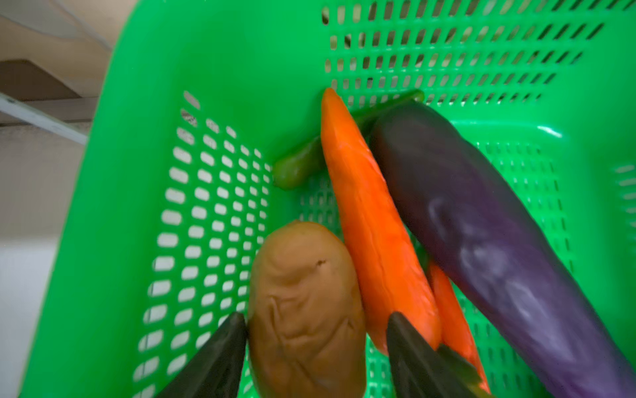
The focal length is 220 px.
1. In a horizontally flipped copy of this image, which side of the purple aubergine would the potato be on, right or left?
right
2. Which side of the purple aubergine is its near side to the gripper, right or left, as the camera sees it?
left
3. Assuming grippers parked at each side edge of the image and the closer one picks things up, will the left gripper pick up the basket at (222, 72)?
yes
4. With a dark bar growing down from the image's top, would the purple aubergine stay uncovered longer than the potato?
no
